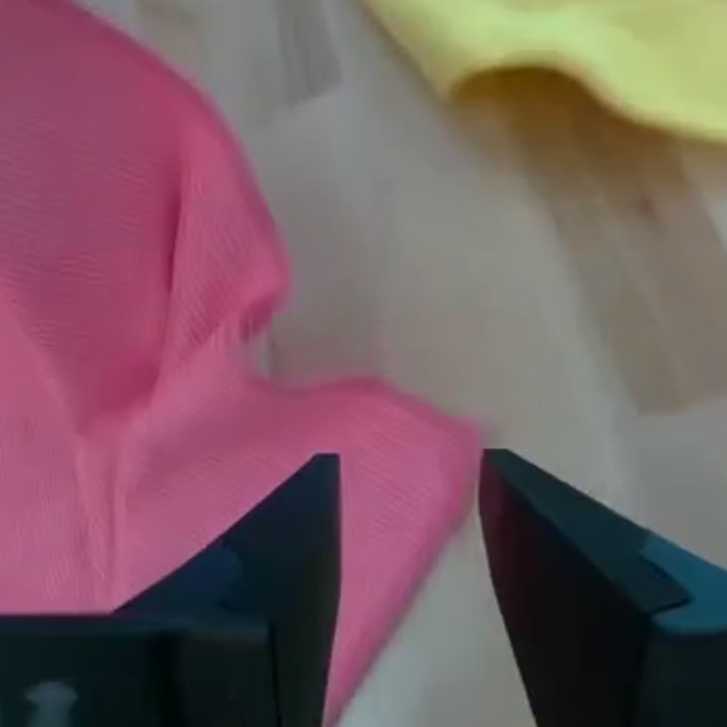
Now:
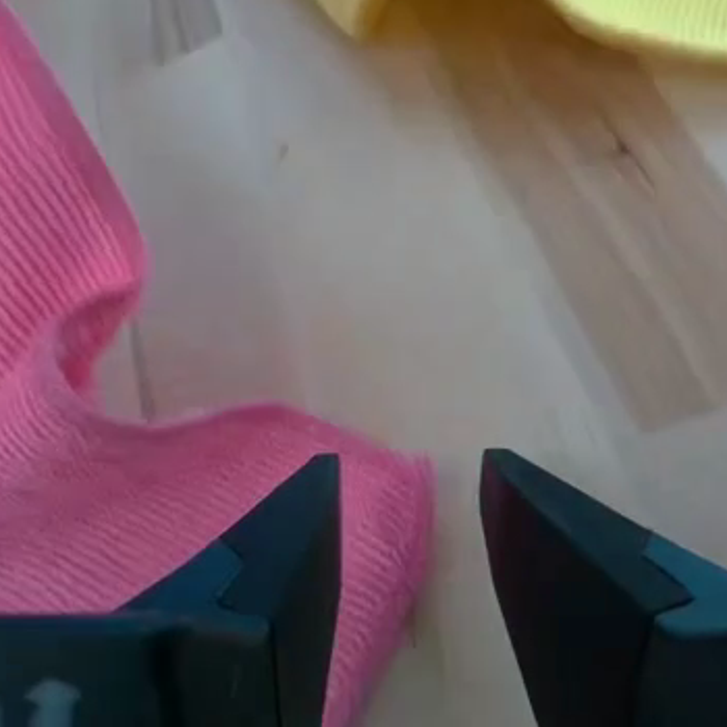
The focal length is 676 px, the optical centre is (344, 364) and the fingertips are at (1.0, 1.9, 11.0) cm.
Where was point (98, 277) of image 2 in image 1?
[260, 286]
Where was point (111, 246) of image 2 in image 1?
[270, 266]
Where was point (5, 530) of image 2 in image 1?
[178, 448]
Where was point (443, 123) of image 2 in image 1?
[512, 172]
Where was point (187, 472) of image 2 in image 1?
[304, 422]
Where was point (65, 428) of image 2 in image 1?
[225, 388]
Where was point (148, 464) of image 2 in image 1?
[281, 407]
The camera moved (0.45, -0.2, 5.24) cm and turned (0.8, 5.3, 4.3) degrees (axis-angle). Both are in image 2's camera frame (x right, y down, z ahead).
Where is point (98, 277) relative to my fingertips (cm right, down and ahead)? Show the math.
In image 1: (260, 286)
Lens distortion: small
Without the rotation = (260, 286) rotated by (-0.8, -5.3, -4.3) degrees = (190, 303)
Disparity in x = 190 - 98 = 92 px
Pixels from centre = 190 - 344 = -154 px
Depth = (focal length * move right - pixels from centre * move ahead) / disparity = (676 * 0.45 - (-154) * 5.24) / 92 = (304.2 - (-806.96)) / 92 = 1111.16 / 92 = 12.1 cm
Right of the camera = (x - centre x) * depth / focal length = (98 - 344) * 12.1 / 676 = -4.4 cm
Down from the camera = (y - centre y) * depth / focal length = (277 - 364) * 12.1 / 676 = -1.6 cm
Offset = (right, down, depth) - fingertips = (-4.4, -1.6, 12.1) - (1.0, 1.9, 11.0) = (-5.4, -3.5, 1.1) cm
Would closing now pinch that exact spot? no
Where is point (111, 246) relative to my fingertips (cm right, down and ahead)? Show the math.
In image 1: (270, 266)
Lens distortion: small
Without the rotation = (270, 266) rotated by (-0.8, -5.3, -4.3) degrees = (199, 282)
Disparity in x = 199 - 111 = 88 px
Pixels from centre = 199 - 344 = -145 px
Depth = (focal length * move right - pixels from centre * move ahead) / disparity = (676 * 0.45 - (-145) * 5.24) / 88 = (304.2 - (-759.8)) / 88 = 1064 / 88 = 12.1 cm
Right of the camera = (x - centre x) * depth / focal length = (111 - 344) * 12.1 / 676 = -4.2 cm
Down from the camera = (y - centre y) * depth / focal length = (246 - 364) * 12.1 / 676 = -2.1 cm
Offset = (right, down, depth) - fingertips = (-4.2, -2.1, 12.1) - (1.0, 1.9, 11.0) = (-5.2, -4.0, 1.1) cm
Would closing now pinch that exact spot? no
